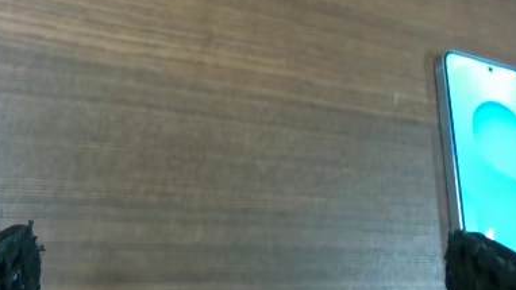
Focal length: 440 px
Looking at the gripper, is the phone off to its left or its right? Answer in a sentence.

I'd say right.

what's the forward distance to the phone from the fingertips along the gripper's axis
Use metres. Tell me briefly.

About 0.106 m.

